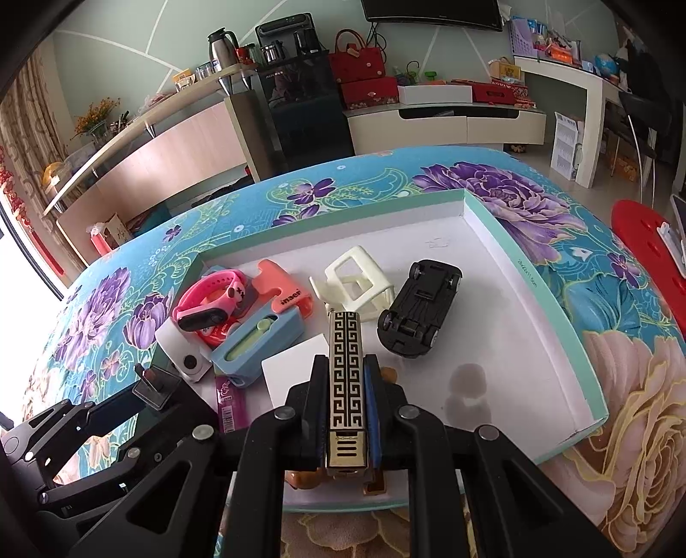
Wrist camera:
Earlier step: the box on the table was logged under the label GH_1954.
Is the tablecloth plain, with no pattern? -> No
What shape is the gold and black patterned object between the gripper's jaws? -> It is a long, narrow rectangle.
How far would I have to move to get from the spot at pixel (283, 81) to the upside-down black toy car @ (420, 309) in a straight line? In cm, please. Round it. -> Roughly 121 cm.
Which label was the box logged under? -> GH_1954
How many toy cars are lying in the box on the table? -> One toy car
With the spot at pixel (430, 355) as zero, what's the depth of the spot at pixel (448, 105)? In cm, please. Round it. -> Just about 87 cm.
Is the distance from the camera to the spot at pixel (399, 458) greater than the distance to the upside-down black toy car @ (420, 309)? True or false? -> false
